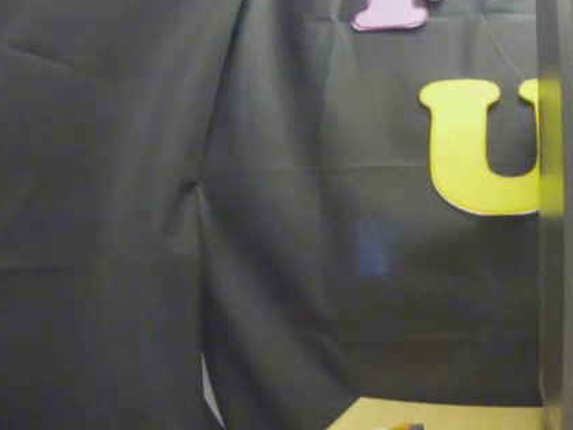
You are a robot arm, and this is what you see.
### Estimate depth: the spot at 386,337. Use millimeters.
848 mm

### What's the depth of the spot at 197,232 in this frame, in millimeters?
994 mm

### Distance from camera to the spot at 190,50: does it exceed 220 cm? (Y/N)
N

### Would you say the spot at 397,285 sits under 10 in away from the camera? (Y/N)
N

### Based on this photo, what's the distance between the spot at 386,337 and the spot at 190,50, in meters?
0.868 m

